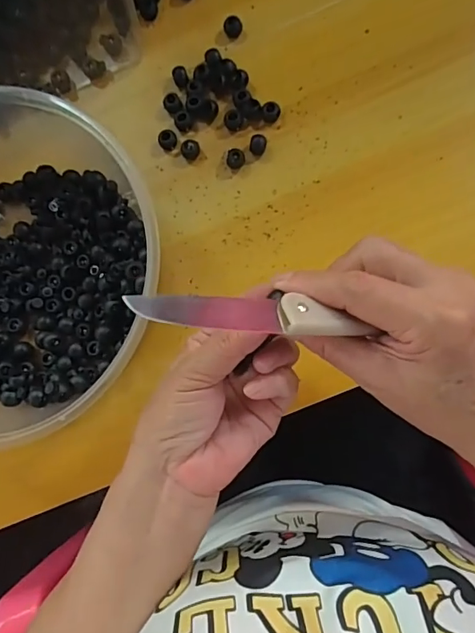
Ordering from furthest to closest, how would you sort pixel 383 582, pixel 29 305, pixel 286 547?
pixel 29 305
pixel 286 547
pixel 383 582

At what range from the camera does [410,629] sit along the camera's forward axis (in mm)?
212

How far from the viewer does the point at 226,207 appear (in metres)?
0.38

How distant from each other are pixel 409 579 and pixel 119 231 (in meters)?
0.30

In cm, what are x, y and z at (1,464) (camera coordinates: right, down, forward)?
(-20.5, 12.9, 39.7)

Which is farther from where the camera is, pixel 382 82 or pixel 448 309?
pixel 382 82

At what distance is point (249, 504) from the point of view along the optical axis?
0.41 metres

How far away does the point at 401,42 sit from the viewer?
377mm

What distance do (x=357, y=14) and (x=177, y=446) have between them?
37.6 cm

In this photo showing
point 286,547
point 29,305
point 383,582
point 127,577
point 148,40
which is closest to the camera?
point 383,582

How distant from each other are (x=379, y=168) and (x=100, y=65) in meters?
0.26

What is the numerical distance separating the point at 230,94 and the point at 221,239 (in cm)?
12.3

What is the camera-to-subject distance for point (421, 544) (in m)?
0.27

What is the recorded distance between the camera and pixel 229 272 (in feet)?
1.21

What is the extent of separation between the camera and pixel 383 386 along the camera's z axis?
0.22m

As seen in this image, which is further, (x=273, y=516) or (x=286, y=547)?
(x=273, y=516)

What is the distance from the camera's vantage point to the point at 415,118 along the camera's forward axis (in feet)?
1.21

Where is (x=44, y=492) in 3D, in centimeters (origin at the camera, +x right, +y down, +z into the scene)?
(-17.2, 15.7, 40.8)

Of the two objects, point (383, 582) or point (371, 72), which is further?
point (371, 72)

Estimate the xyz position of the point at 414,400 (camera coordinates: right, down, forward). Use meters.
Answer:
(0.084, 0.040, 0.217)

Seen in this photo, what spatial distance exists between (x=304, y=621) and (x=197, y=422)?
0.358ft

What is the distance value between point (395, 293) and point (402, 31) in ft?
0.97

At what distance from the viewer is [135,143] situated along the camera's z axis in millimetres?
393
